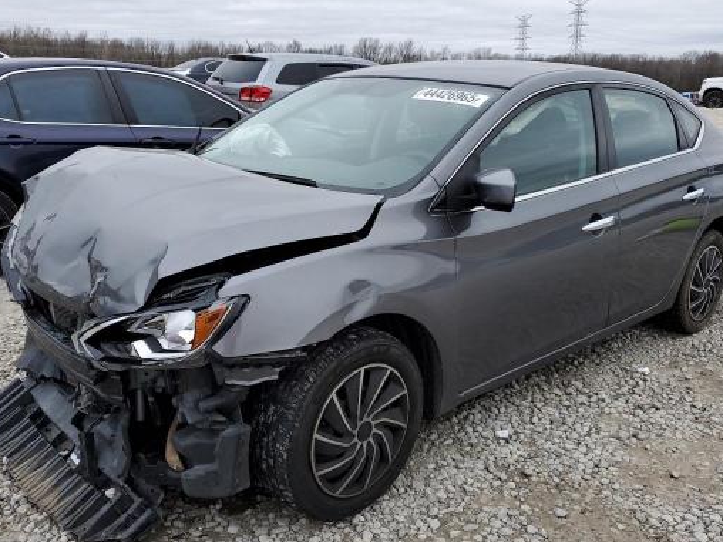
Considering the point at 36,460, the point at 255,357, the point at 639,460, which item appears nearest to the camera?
the point at 255,357

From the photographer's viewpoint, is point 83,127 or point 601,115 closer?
point 601,115

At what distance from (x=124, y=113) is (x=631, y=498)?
4961 millimetres

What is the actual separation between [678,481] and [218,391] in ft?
7.04

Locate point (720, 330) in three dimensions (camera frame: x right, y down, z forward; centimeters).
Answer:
(250, 42, 512)

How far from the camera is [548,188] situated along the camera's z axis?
11.6 ft

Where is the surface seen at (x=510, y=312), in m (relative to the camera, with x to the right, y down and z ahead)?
(0.67, 0.19, 3.34)

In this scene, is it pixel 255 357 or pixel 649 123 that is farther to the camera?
pixel 649 123

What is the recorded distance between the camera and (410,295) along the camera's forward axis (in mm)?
2868

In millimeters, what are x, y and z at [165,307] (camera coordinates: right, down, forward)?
(-637, 121, 2423)

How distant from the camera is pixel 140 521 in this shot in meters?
2.56

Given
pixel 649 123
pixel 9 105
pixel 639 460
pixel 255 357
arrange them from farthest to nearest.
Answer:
pixel 9 105
pixel 649 123
pixel 639 460
pixel 255 357

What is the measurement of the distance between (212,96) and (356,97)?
3.21 metres

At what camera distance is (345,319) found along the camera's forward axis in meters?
2.64

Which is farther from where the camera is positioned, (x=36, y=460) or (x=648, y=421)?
(x=648, y=421)

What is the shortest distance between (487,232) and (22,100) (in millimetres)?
4293

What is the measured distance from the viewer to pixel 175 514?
293 cm

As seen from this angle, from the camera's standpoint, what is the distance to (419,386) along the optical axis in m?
3.00

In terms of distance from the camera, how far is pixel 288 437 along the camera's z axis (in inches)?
102

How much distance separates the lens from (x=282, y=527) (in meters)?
2.87

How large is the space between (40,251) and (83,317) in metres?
0.42

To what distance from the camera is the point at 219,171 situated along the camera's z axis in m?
3.28

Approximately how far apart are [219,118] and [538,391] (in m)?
4.04
